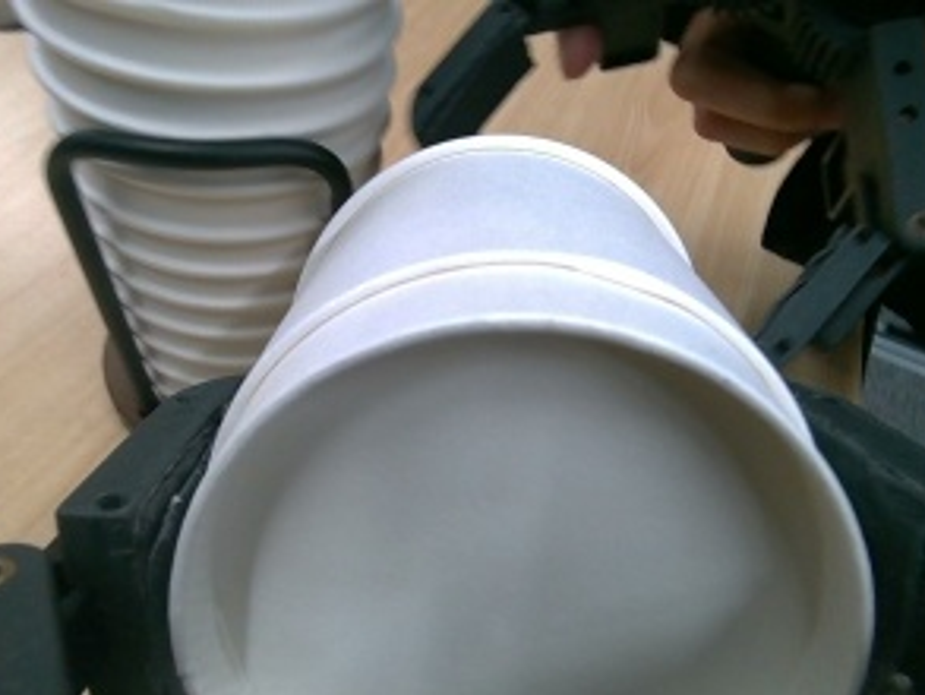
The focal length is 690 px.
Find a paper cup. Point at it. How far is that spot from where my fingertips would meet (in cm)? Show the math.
Where the fingertips would meet: at (482, 424), depth ≈ 11.4 cm
Paper cup: at (522, 551), depth ≈ 6.9 cm
Ahead = object depth - fingertip depth = 6.9 - 11.4 = -4.5 cm
Right of the fingertips ≈ 0.0 cm
Down from the fingertips ≈ 1.0 cm
Total distance = √(ahead² + right² + down²) = √((-4.5)² + 0.0² + 1.0²) = 4.6 cm
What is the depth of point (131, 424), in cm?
24.2
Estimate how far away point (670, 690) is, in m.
0.074
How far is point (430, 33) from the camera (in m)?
0.463
